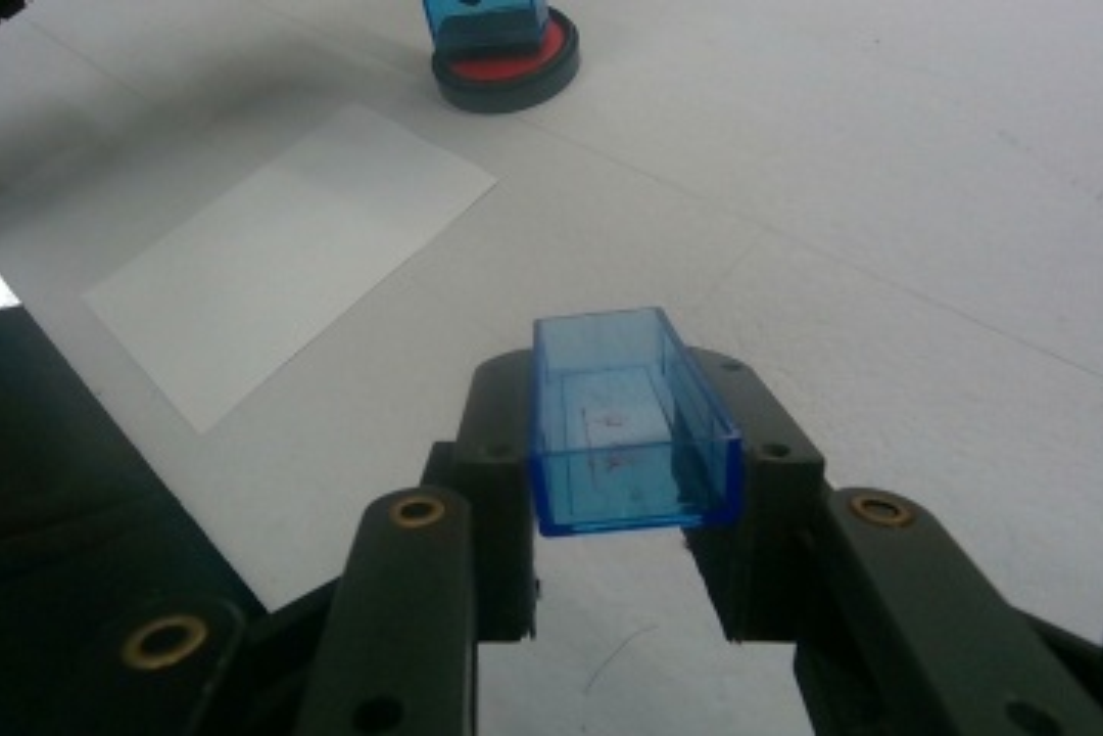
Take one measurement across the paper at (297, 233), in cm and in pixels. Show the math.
True size ~ 14.6 cm
Edge pixels: (141, 367), (412, 136)
Size in the image = sqrt((412 - 141)**2 + (367 - 136)**2) = 356 px
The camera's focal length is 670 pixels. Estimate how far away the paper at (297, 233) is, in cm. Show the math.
Distance = focal length * true size / size in the image = 670 * 14.6 / 356 = 27.5 cm
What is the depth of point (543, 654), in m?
0.17
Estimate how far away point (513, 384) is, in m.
0.10
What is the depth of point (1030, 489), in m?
0.17
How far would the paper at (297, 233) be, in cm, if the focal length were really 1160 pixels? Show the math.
Distance = focal length * true size / size in the image = 1160 * 14.6 / 356 = 47.6 cm
